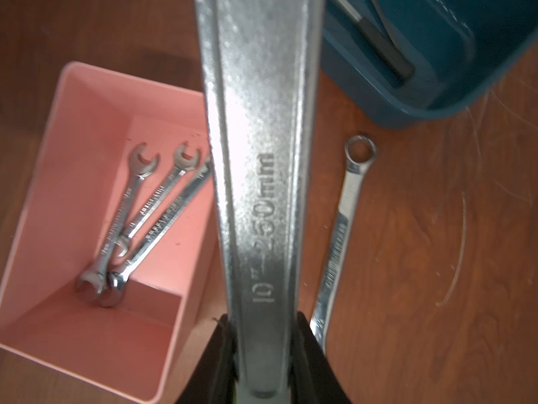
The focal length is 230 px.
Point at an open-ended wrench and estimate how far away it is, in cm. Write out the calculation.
Position in the image: (183, 164)
Opposite edges: (119, 257), (186, 158)
Size in the image = √((186 - 119)² + (257 - 158)²) = 120 px
Actual size ≈ 13.3 cm
Distance = focal length × actual size / size in the image = 230 × 13.3 / 120 = 25.5 cm
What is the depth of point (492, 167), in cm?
25.3
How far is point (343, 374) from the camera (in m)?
0.247
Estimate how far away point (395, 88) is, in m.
0.260
